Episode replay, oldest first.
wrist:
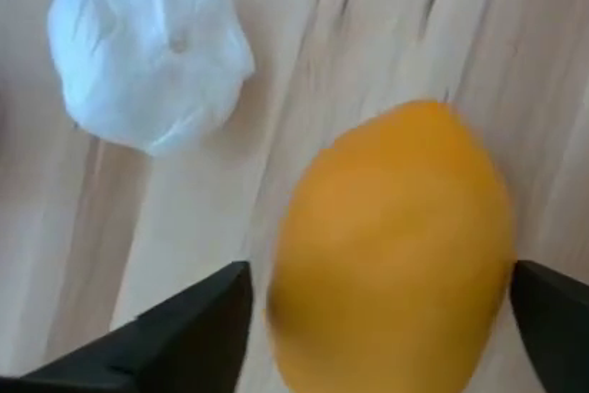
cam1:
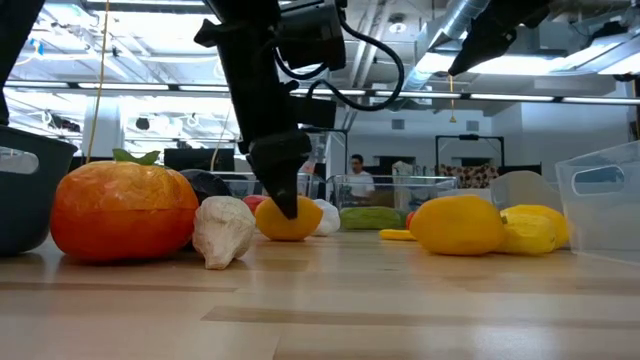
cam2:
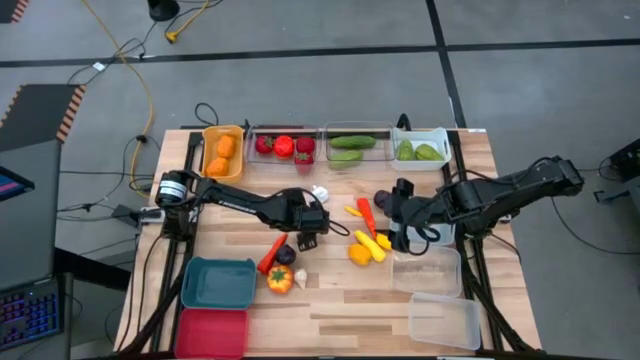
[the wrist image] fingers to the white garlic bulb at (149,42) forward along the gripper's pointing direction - 3 cm
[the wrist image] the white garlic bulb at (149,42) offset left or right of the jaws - 6 cm left
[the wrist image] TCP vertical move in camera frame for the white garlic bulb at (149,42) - Up
